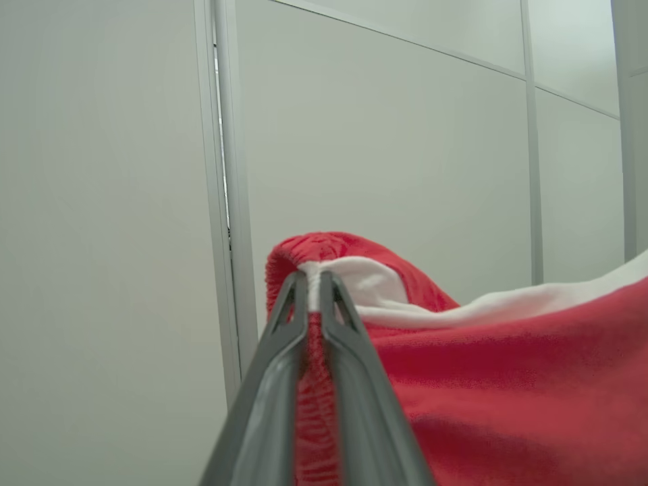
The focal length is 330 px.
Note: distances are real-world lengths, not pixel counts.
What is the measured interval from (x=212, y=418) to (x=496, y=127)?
112.4cm

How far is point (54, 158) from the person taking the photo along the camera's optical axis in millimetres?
465

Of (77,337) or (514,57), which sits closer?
(77,337)

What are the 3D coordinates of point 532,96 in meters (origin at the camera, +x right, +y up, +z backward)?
(0.674, 0.471, -1.066)

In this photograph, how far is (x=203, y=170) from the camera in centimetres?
58.5

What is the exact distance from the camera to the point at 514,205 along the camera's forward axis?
1.113 meters

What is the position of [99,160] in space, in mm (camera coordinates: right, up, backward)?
(-341, 125, -498)

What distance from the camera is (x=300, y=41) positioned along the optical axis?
2.278 ft

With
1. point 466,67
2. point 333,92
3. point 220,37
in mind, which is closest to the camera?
point 220,37

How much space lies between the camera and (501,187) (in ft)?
3.518

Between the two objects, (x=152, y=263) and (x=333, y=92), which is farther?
(x=333, y=92)

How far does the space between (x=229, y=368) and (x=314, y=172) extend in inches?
16.82

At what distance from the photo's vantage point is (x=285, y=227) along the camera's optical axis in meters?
0.667

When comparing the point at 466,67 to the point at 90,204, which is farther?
the point at 466,67

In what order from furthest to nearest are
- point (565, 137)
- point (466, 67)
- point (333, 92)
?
point (565, 137) → point (466, 67) → point (333, 92)

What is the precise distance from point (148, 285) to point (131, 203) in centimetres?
13.5

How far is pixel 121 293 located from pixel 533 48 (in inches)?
52.23

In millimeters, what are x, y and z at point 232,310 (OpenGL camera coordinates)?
(-170, -126, -611)

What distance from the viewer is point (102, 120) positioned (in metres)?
0.502

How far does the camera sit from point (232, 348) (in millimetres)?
607

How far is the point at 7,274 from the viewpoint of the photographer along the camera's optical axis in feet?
1.414

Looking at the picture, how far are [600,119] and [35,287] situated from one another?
1626 millimetres

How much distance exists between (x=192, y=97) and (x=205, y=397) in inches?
20.89
